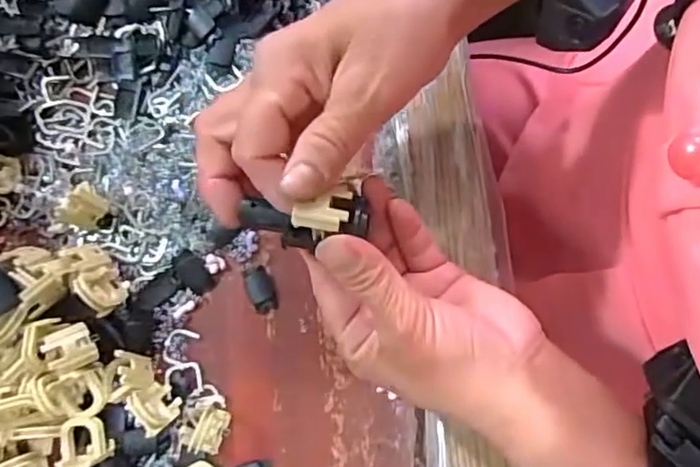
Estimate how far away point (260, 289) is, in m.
0.304
